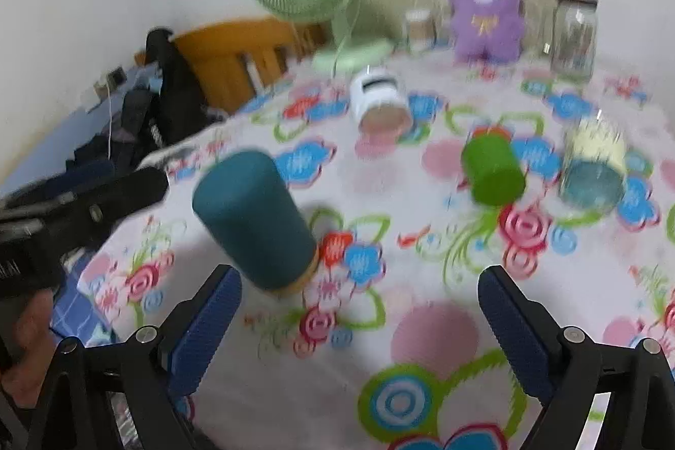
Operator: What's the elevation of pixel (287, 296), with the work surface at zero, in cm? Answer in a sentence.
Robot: It's 0.0 centimeters up.
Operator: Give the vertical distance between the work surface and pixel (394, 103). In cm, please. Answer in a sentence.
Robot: It's 5.3 centimeters up.
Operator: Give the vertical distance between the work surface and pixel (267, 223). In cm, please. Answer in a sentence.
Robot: Its height is 7.6 centimeters.
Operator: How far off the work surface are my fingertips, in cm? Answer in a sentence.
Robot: The drop is 9.8 centimeters.
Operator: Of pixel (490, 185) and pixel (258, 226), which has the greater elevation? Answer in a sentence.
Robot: Pixel (258, 226) is higher.
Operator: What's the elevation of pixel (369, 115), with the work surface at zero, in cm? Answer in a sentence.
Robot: It's 4.2 centimeters up.
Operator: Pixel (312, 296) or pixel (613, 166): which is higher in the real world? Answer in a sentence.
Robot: It's pixel (613, 166).
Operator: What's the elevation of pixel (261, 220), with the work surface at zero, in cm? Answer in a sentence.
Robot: It's 8.1 centimeters up.
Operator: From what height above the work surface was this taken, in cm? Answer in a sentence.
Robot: It's 20.9 centimeters up.
